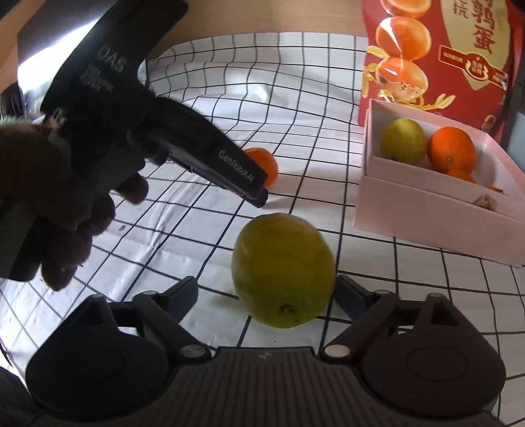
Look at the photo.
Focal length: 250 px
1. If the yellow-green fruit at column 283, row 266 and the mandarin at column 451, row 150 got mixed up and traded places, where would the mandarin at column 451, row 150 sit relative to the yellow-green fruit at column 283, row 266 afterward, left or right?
Left.
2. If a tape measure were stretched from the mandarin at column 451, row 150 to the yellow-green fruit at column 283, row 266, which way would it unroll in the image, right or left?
Left.
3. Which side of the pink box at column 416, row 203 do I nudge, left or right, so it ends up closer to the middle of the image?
Right.
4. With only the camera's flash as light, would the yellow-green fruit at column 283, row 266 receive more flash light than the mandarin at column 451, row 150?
Yes.
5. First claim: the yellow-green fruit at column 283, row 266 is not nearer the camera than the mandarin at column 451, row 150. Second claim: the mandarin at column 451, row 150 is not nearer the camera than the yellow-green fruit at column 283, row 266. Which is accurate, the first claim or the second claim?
The second claim.
